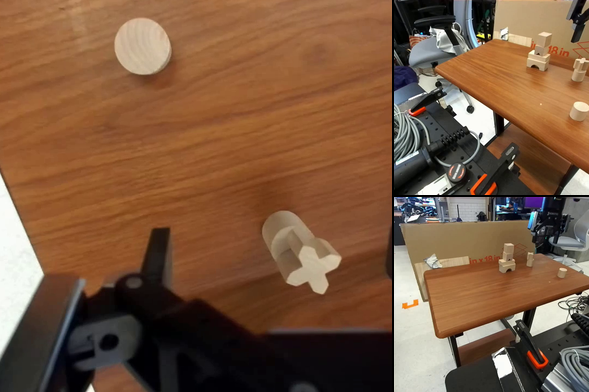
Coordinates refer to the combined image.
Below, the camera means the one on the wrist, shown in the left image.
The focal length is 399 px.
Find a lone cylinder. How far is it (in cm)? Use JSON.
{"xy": [143, 45], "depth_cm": 20.9}
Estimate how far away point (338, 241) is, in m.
0.279
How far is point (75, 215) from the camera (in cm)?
26.7
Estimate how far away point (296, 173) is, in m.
0.265
